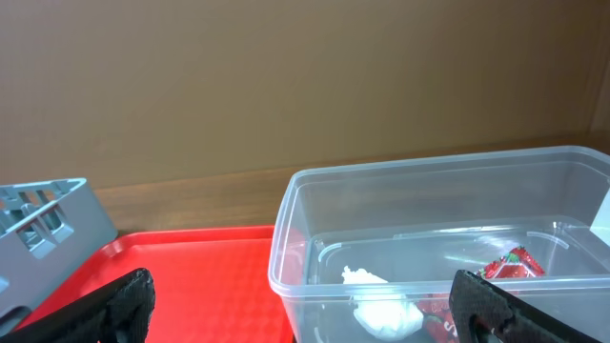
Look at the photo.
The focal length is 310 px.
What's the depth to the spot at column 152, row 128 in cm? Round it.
Estimated at 61 cm.
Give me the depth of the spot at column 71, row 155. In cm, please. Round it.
65 cm from the camera.
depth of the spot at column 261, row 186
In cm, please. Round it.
I'd estimate 57 cm.
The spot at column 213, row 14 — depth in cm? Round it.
52 cm.
